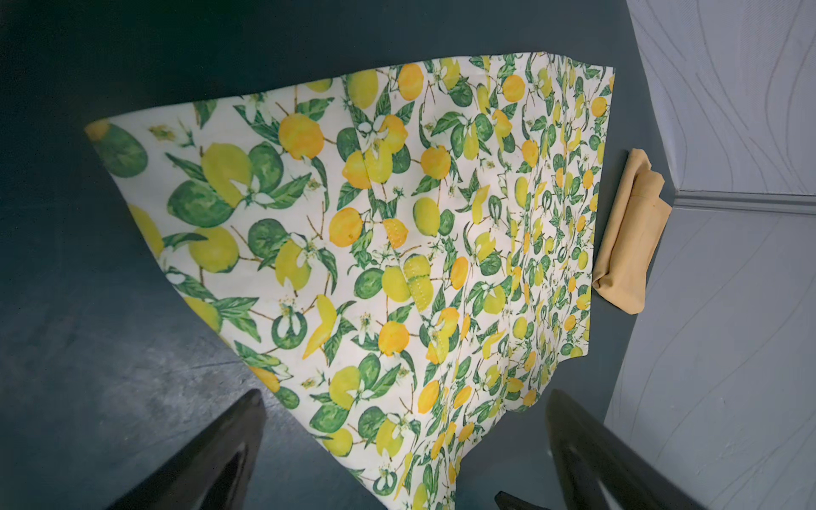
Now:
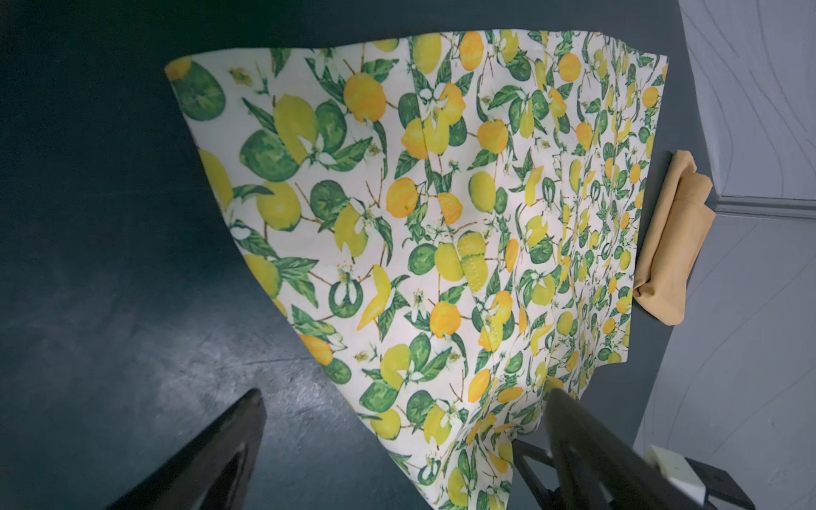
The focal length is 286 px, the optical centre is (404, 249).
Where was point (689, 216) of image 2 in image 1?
[644, 212]
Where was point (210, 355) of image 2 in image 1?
[155, 361]
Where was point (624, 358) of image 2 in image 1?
[585, 352]
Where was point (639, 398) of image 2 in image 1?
[606, 384]
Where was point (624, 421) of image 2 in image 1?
[592, 406]
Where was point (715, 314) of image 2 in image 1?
[674, 302]
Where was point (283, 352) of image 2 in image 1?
[232, 354]
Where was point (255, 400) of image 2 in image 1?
on the gripper
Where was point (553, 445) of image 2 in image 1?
on the gripper
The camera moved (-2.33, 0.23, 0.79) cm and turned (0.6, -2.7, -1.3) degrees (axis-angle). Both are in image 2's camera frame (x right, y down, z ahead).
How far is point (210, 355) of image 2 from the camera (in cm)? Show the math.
In image 1: (155, 361)
Lens distortion: small
With the camera's turn undone = (155, 361) rotated by (-0.6, 2.7, 1.3) degrees = (174, 355)
Parallax in x = 174 − 210 = -36 px
Pixels from centre = 174 − 404 = -230 px
Depth = (focal length × move right − pixels from centre × move ahead) ÷ parallax = (286 × (-2.33) − (-230) × 0.79) ÷ (-36) = (-666.38 − (-181.7)) ÷ (-36) = -484.68 ÷ (-36) = 13.5 cm
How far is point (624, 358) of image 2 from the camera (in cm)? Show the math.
In image 1: (585, 352)
Lens distortion: small
With the camera's turn undone = (585, 352) rotated by (-0.6, 2.7, 1.3) degrees = (603, 363)
Parallax in x = 603 − 624 = -21 px
Pixels from centre = 603 − 404 = 199 px
Depth = (focal length × move right − pixels from centre × move ahead) ÷ parallax = (286 × (-2.33) − 199 × 0.79) ÷ (-21) = (-666.38 − 157.21) ÷ (-21) = -823.59 ÷ (-21) = 39.2 cm
